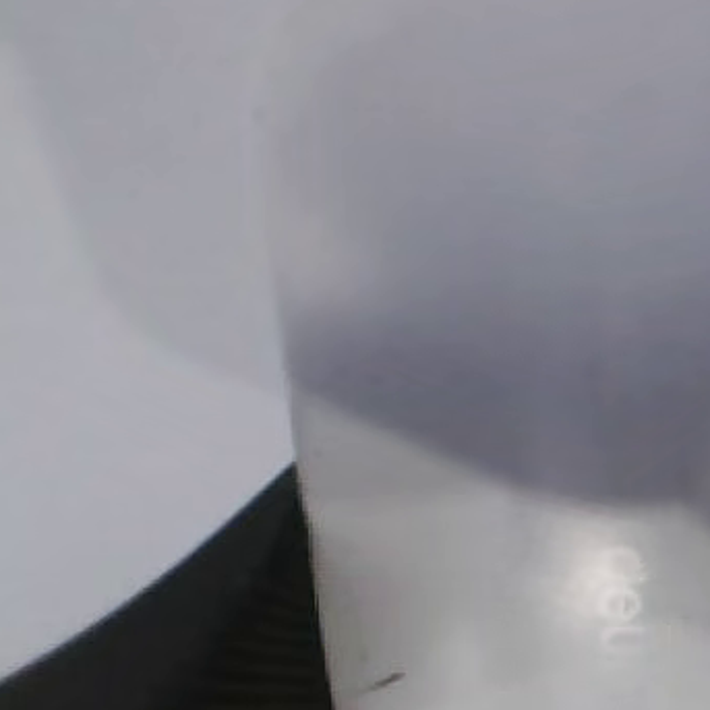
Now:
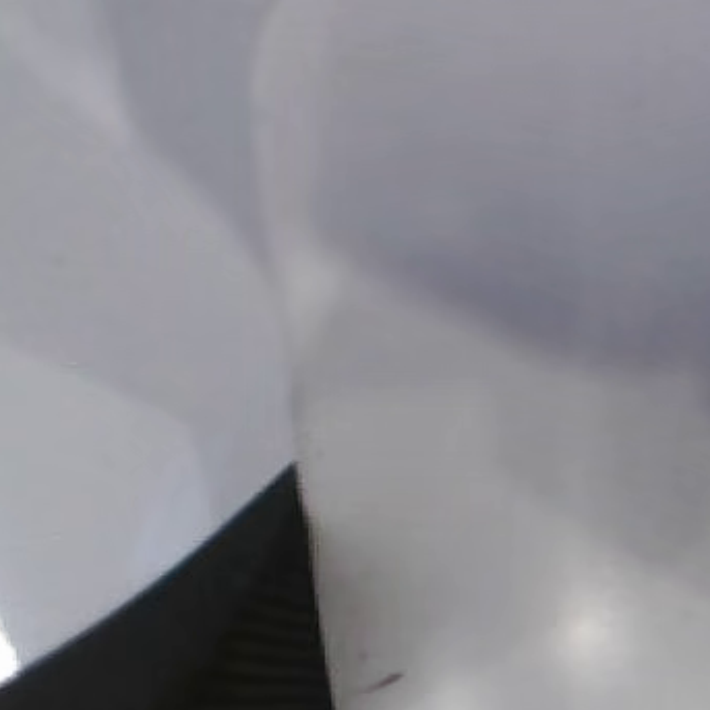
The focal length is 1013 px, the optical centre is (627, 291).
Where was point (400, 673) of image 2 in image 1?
moved
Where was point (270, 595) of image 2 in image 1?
on the gripper
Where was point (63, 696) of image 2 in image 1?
on the gripper
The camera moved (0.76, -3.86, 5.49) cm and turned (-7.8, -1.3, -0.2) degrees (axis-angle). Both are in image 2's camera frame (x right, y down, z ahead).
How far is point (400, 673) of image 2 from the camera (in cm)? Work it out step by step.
Match in image 1: it moved, so can't triangulate
Depth by eye: about 10.3 cm
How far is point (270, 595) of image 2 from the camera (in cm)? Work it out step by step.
Match in image 1: it moves with the camera, so can't triangulate
Depth by eye: about 8.8 cm
